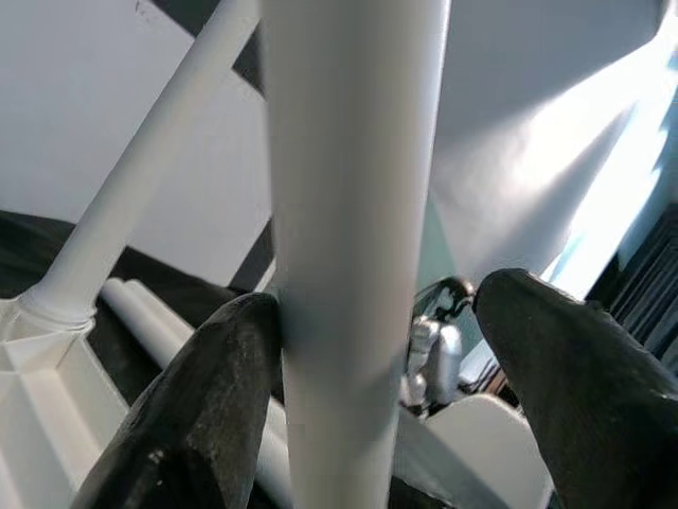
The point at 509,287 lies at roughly 3.4 inches from the camera.
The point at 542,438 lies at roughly 3.0 inches from the camera.
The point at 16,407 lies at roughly 10.4 inches from the camera.
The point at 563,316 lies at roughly 2.9 inches from the camera.
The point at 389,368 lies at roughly 3.7 inches from the camera.
